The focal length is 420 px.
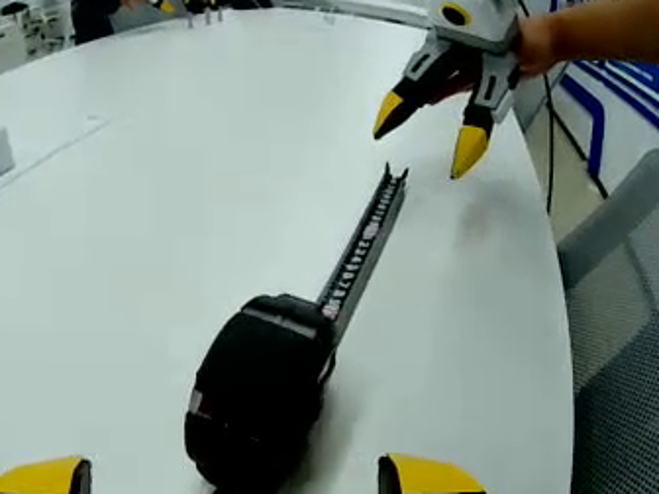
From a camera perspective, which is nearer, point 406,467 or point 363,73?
point 406,467

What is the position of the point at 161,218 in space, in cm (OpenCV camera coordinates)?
(-14.4, -2.6, 33.8)

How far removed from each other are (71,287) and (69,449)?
132 mm

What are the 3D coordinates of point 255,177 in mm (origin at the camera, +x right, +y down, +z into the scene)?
(-73, -70, 409)

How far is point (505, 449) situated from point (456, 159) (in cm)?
23.6

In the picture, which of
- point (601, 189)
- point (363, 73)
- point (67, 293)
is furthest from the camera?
point (601, 189)

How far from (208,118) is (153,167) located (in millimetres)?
152

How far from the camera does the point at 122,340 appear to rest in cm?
23.4

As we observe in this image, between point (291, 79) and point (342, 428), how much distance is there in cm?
65.1

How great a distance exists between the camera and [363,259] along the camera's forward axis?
0.32 m

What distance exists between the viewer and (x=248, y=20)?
1.33 meters

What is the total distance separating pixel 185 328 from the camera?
0.823 ft

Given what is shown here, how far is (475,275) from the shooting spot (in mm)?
337

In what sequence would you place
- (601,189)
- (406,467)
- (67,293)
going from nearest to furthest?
(406,467), (67,293), (601,189)

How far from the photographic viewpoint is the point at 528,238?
1.303 feet

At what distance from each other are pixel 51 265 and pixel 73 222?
5.9 centimetres

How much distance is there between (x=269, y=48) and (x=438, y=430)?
954mm

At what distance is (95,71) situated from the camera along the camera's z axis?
28.28 inches

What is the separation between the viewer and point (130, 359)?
0.22 m

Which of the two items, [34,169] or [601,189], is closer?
[34,169]

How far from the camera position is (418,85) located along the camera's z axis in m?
0.35

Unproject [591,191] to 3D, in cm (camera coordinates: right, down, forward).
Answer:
(179.2, -39.1, 238.6)
